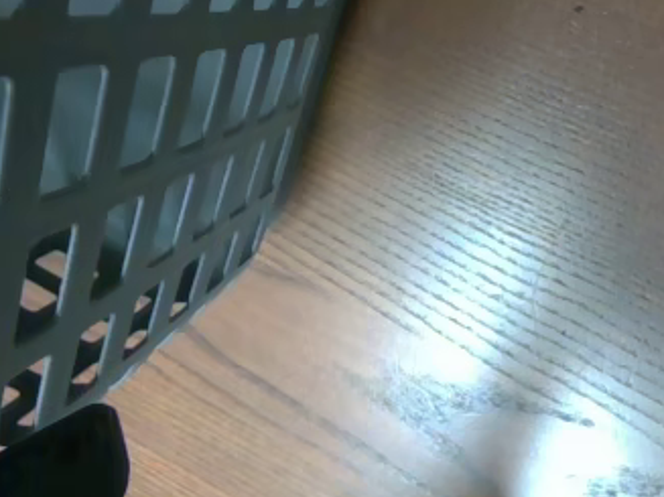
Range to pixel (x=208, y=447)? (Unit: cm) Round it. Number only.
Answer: 39
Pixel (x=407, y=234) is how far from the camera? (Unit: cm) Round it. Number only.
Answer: 30
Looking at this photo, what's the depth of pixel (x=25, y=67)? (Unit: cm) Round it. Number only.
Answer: 12
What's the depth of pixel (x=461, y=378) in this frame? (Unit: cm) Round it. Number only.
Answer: 31
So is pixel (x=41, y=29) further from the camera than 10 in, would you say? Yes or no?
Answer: no
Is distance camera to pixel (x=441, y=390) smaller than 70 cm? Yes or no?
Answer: yes
